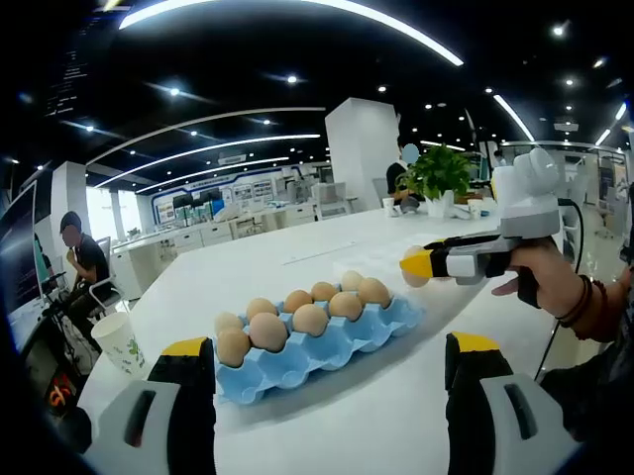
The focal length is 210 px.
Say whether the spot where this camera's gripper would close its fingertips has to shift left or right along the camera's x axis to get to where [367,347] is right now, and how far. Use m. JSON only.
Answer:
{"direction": "right", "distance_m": 0.043}

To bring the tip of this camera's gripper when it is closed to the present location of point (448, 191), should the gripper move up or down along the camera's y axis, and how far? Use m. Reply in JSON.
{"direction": "up", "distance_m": 0.265}

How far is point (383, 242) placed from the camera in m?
0.613

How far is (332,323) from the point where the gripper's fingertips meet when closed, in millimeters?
92

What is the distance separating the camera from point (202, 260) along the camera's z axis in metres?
0.705

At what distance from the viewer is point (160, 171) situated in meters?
4.502

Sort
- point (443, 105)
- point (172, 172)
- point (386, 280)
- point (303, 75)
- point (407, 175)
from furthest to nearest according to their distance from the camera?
point (172, 172) > point (443, 105) > point (303, 75) > point (407, 175) > point (386, 280)

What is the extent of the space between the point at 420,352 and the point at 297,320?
0.451 ft

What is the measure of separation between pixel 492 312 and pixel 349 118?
3.876m

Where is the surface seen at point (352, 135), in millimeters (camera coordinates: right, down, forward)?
(467, -1884, 3385)

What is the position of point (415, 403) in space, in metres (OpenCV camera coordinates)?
(0.076, 0.138, 0.126)

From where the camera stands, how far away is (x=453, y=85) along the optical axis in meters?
2.604

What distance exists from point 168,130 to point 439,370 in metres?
4.773

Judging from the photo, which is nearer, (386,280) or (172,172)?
(386,280)

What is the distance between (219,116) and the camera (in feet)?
10.151

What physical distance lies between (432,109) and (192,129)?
5.388 m

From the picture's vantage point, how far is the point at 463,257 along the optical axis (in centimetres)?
15.6

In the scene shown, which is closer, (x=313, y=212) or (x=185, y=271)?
(x=185, y=271)

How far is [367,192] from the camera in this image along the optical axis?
3.507 metres

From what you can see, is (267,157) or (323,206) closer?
(323,206)

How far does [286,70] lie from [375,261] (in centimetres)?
331.9

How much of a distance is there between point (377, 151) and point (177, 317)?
149.98 inches

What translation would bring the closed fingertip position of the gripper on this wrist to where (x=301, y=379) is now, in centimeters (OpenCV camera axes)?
(-1.9, 7.3, 3.2)

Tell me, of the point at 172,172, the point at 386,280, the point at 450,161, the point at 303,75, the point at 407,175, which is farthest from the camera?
the point at 172,172

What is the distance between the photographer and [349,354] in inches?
6.81

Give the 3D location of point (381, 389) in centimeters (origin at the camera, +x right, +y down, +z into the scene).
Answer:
(5.1, 13.6, 15.2)

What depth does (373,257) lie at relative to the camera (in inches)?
16.53
